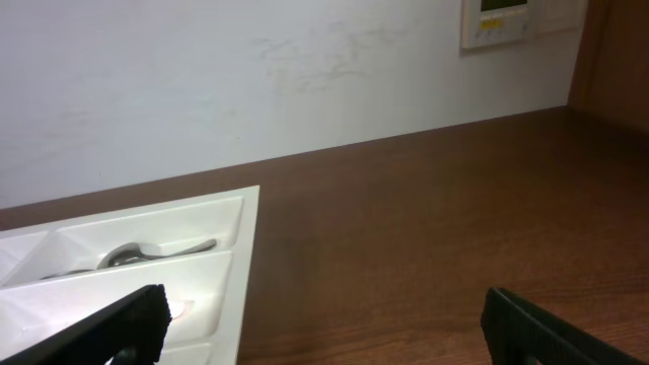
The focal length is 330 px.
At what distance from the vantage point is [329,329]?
284 millimetres

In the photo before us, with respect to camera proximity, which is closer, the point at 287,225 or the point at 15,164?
the point at 287,225

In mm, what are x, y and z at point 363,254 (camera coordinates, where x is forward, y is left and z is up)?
(359, -46, -80)

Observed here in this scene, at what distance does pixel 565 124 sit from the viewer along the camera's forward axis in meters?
0.568

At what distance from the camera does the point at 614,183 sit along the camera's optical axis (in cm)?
40.5

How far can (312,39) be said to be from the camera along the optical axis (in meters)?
0.523

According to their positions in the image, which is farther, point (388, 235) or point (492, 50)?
point (492, 50)

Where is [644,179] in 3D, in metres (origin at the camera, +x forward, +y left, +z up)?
(0.403, -0.398, 0.002)

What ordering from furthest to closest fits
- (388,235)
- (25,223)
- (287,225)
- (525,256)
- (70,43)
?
(25,223), (70,43), (287,225), (388,235), (525,256)

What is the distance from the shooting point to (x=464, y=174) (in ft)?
1.552

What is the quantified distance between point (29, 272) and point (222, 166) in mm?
316

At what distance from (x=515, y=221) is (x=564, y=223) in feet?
0.155

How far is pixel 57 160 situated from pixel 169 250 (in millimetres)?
342

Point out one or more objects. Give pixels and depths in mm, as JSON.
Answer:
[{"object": "wall control panel", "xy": [508, 20], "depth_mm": 526}]

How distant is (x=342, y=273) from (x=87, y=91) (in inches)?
19.82

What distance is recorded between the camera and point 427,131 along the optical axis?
2.057 feet

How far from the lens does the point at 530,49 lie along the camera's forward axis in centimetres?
56.8

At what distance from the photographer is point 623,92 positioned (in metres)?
0.537
